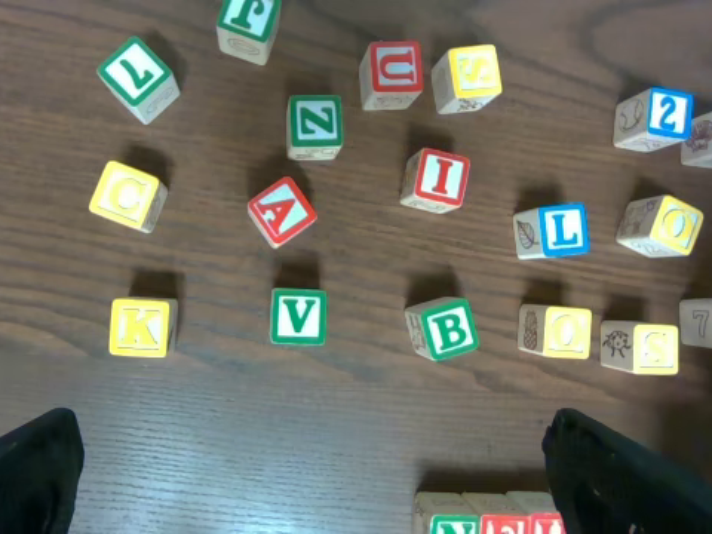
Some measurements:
If the gripper swept sideways toward the wooden block near (x=129, y=198), which of its sides, left or right, would the gripper reach first, as seen from the camera?
Answer:
right
To approach the red-faced cube near (x=281, y=209) from the side away from the wooden block near (x=129, y=198), do I come in from the left or right, in the camera view?
Answer:
right
Were the red-faced cube near (x=281, y=209) swapped with the wooden cube near (x=465, y=73), would the red-faced cube near (x=281, y=209) move toward the left side of the frame?
Answer:
no
From the camera's view, does the wooden cube near (x=465, y=73) add to the count of things on the gripper's right side?
Answer:
yes
